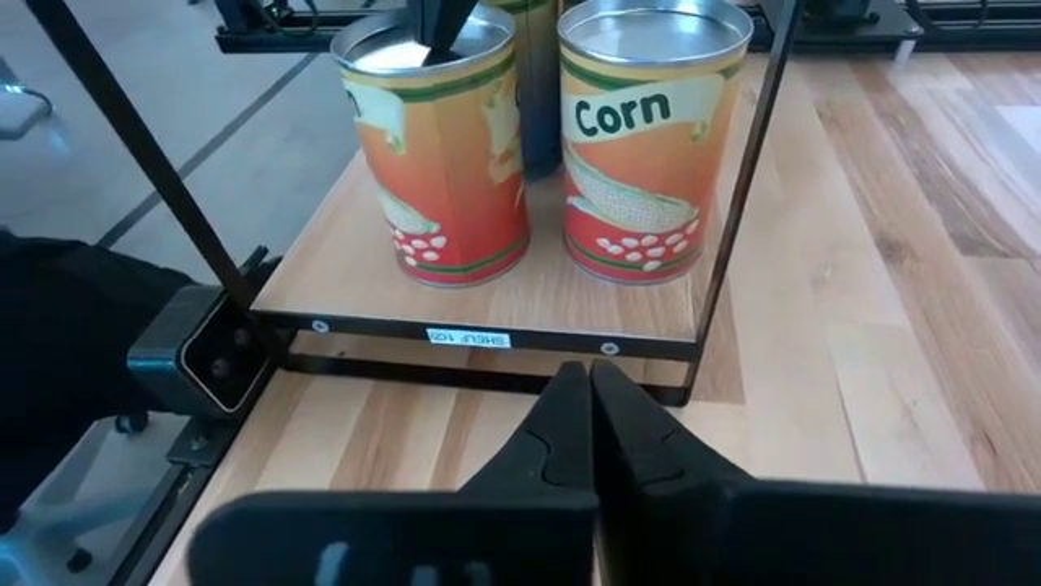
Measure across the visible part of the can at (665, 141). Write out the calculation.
Actual size ≈ 6.0 cm
Opposite edges: (563, 141), (724, 141)
Size in the image = 724 - 563 = 161 px
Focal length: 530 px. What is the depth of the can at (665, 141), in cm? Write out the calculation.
Distance from the camera = focal length * actual size / size in the image = 530 * 6.0 / 161 = 19.8 cm
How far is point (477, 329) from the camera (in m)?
0.22
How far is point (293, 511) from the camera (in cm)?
3.5
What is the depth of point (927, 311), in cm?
27.1
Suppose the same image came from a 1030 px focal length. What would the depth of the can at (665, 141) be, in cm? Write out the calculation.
Distance from the camera = focal length * actual size / size in the image = 1030 * 6.0 / 161 = 38.4 cm
